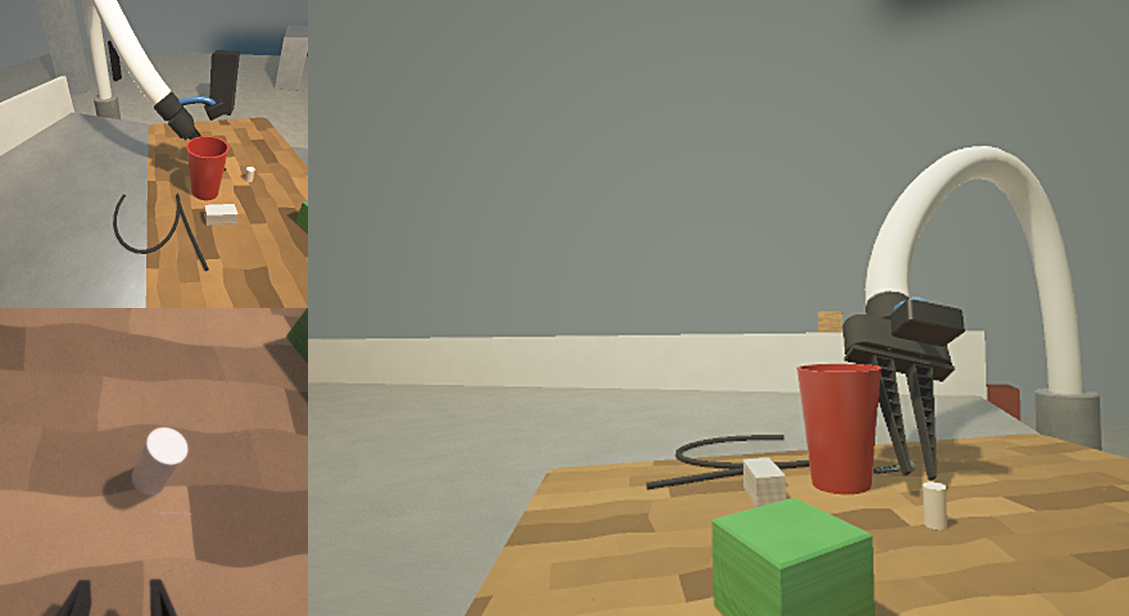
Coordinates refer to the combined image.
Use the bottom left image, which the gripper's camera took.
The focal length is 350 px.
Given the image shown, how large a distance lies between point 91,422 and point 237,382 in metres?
0.09

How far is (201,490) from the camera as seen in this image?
0.526 feet

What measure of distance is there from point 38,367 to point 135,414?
0.05m

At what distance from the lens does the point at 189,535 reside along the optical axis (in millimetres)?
148

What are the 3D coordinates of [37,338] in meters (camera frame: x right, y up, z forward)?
(-0.060, 0.063, 0.178)

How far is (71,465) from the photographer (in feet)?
0.49

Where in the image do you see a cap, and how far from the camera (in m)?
(158, 460), 0.127 m

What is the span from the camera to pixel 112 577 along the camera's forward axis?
5.17 inches

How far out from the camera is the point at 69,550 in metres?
0.13

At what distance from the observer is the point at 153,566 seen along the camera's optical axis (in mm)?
138

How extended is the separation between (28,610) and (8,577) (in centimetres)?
1.4

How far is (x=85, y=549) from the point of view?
13.4 cm

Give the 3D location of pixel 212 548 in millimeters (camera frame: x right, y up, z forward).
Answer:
(25, -37, 148)

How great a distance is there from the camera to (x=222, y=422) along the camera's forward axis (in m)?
0.18
